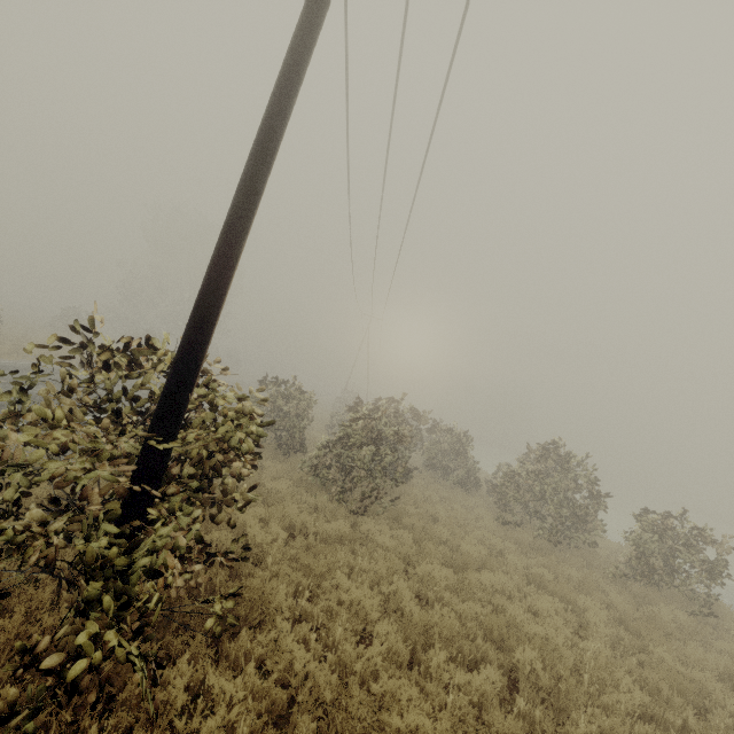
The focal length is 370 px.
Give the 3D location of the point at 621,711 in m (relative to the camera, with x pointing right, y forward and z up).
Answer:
(3.53, 5.10, -4.79)

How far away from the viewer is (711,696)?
252 inches

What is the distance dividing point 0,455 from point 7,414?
32.8 inches

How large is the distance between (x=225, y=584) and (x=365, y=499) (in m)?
5.12

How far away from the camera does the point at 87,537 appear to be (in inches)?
114

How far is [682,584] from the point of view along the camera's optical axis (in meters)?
10.1

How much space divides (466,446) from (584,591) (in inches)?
343

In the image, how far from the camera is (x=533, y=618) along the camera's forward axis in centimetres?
737

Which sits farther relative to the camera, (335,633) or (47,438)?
(335,633)

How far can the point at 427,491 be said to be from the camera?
1435 centimetres

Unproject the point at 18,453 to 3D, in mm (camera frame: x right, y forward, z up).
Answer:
(-3064, 3230, -762)

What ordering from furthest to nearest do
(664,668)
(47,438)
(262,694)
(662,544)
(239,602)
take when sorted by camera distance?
(662,544) > (664,668) > (239,602) > (262,694) > (47,438)

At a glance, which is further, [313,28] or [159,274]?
[159,274]

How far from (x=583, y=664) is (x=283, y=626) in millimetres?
5087

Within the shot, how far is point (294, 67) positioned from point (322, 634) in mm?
6768

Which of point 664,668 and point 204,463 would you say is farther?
point 664,668

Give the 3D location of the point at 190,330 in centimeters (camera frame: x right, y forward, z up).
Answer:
(-171, 355, 35)

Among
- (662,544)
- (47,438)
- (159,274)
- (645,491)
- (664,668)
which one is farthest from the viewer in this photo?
(645,491)

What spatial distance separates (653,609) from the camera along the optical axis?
355 inches

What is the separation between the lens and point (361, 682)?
467cm

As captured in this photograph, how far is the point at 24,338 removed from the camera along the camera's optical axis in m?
23.2
